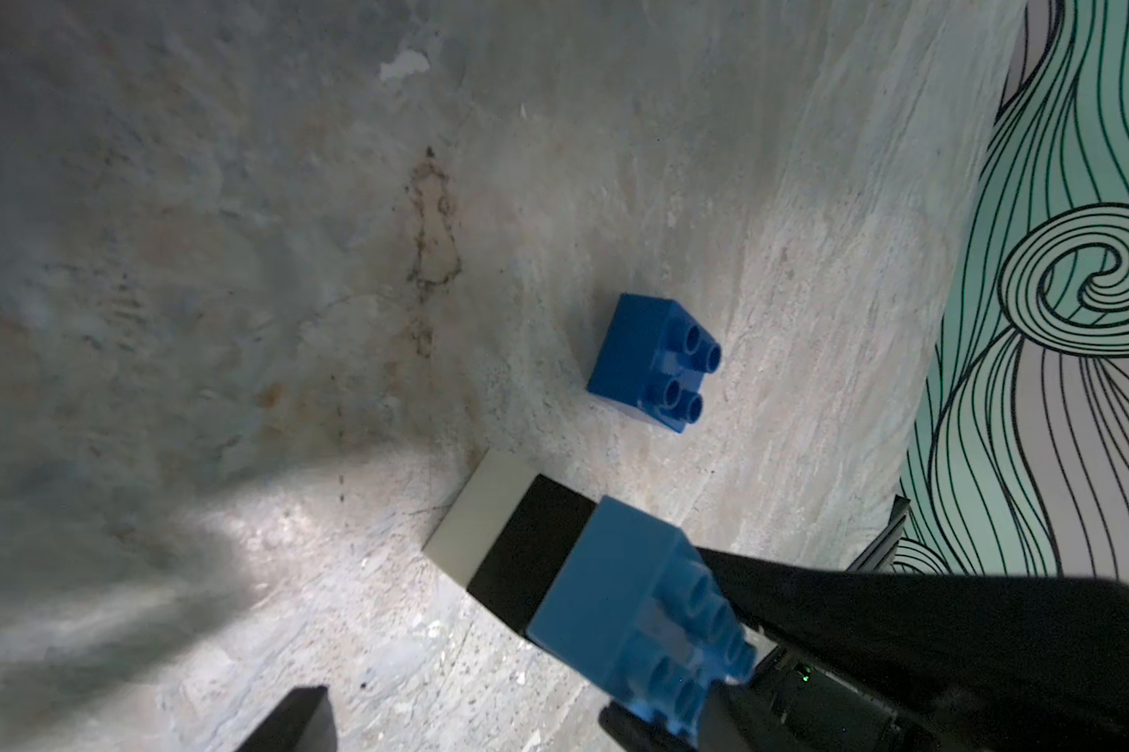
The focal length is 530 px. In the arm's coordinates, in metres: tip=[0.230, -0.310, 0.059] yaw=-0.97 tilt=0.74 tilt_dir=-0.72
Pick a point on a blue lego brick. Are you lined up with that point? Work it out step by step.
Blue lego brick: pixel (635, 619)
Where the gripper would land if lowered straight down: (383, 583)
Error right in the image ≈ 0.026 m
Error up in the image ≈ 0.009 m (as if seen from straight overhead; perspective puts the point's pixel below the landing spot)
Image right, in the arm's axes = (cos(yaw), sin(yaw)) = (cos(-0.97), sin(-0.97)) = (0.565, -0.825)
Image up, in the arm's axes = (-sin(yaw), cos(yaw)) = (0.825, 0.565)
Move = error right * image right + error up * image up = 0.026 * (0.565, -0.825) + 0.009 * (0.825, 0.565) = (0.022, -0.016) m
Goal = tip + move = (0.230, -0.310) + (0.022, -0.016) = (0.252, -0.326) m
Length of the move = sqrt(0.022^2 + (-0.016)^2) = 0.027 m
Lined up (within 0.02 m)? 0.027 >= 0.02, so no
